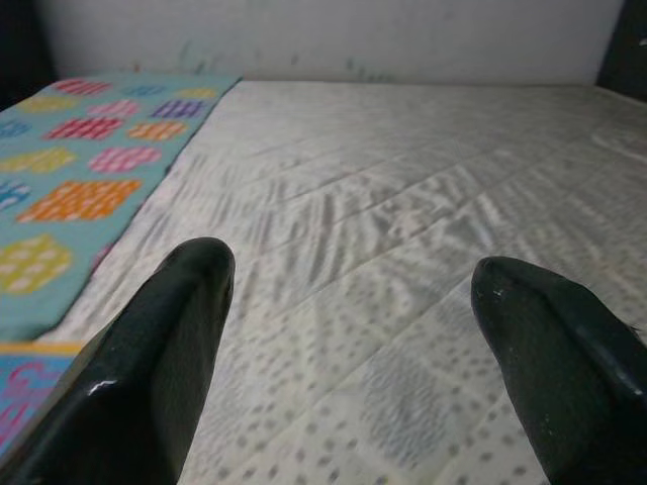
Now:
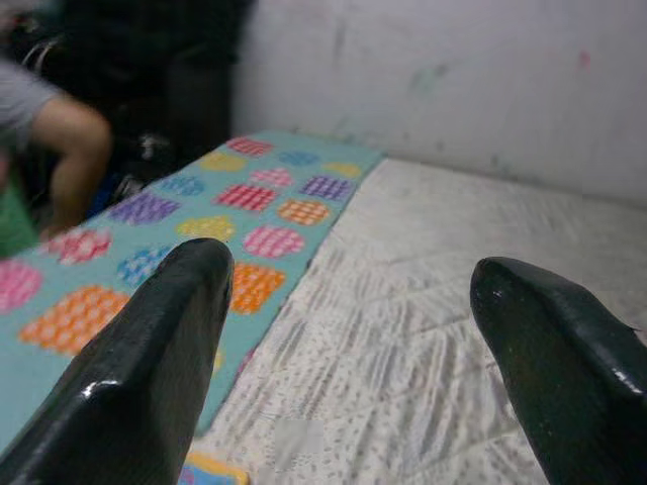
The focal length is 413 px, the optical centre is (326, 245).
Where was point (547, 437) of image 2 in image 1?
on the gripper
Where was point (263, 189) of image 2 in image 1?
[105, 119]
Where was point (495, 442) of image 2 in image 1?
[382, 257]
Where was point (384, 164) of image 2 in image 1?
[241, 85]
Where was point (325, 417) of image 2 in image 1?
hidden
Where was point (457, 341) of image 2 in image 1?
[334, 195]
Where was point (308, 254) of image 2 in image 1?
[167, 162]
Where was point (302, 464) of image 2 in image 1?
hidden
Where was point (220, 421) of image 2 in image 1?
[77, 312]
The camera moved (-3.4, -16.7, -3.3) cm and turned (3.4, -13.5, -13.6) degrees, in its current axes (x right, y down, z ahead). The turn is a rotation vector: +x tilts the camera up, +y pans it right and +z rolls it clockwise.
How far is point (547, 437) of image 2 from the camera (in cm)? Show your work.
In image 1: it moves with the camera, so can't triangulate
Depth by eye ≈ 7.3 cm
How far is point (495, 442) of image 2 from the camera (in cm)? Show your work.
In image 1: (382, 257)
Lens distortion: small
Without the rotation = (382, 257) rotated by (-3.4, 13.5, 13.6) degrees = (478, 309)
Parallax in y = 309 − 442 = -133 px
Pixels from centre = 309 − 245 = 64 px
Depth = (focal length × move down − pixels from centre × move ahead) ÷ parallax = (413 × (-16.7) − 64 × (-3.3)) ÷ (-133) = (-6897.1 − (-211.2)) ÷ (-133) = -6685.9 ÷ (-133) = 50.3 cm
